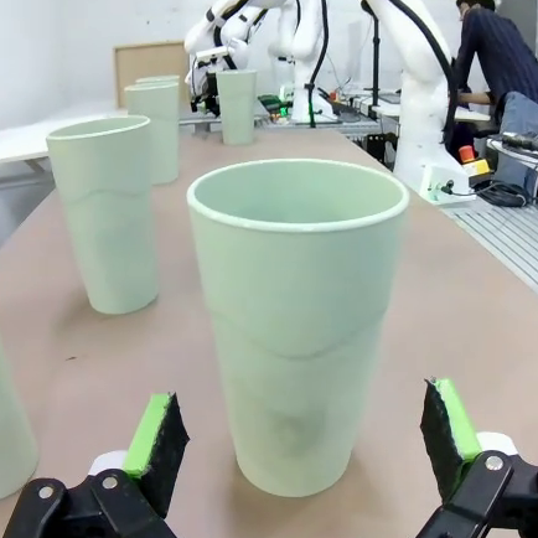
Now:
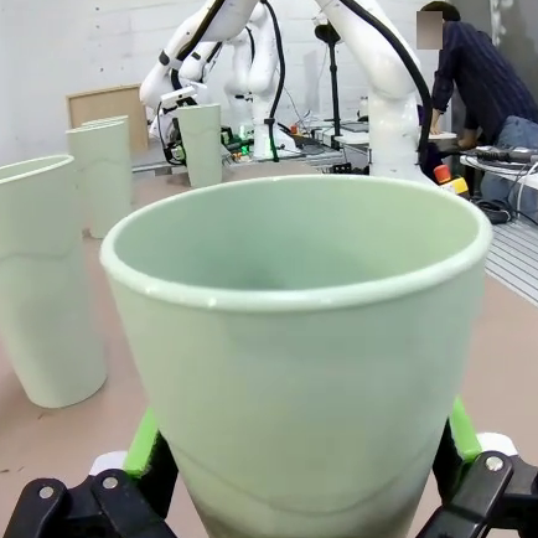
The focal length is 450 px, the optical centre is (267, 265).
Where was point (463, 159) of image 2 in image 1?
[488, 142]
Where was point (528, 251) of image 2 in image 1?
[536, 235]
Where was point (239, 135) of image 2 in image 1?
[279, 97]
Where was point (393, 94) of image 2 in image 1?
[423, 77]
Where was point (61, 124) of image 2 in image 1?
[107, 75]
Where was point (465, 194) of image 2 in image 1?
[486, 175]
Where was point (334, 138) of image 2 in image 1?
[371, 107]
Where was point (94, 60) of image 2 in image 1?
[141, 12]
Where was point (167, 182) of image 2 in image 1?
[206, 139]
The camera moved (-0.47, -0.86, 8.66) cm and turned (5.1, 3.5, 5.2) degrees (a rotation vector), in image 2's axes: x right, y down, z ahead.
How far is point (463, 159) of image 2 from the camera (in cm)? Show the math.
Match in image 1: (488, 142)
Lens distortion: too large to triangulate
Estimated depth: about 122.1 cm
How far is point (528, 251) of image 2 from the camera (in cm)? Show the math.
Match in image 1: (536, 235)
Lens distortion: too large to triangulate
Estimated depth: about 82.6 cm
